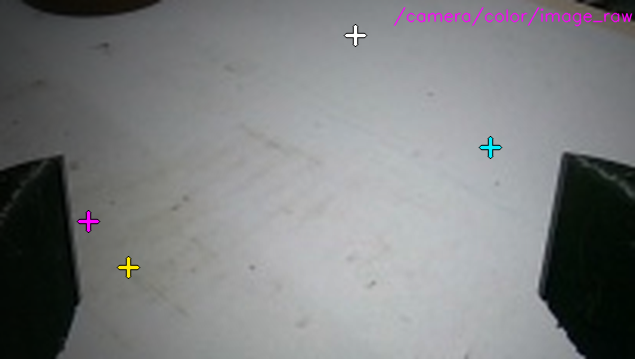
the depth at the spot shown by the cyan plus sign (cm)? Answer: 32.7
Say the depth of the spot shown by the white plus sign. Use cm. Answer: 41.0
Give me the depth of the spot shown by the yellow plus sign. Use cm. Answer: 24.4
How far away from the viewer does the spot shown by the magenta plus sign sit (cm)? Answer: 26.3
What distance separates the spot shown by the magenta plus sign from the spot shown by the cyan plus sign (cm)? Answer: 18.7
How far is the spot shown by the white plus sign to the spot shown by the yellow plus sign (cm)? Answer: 22.2
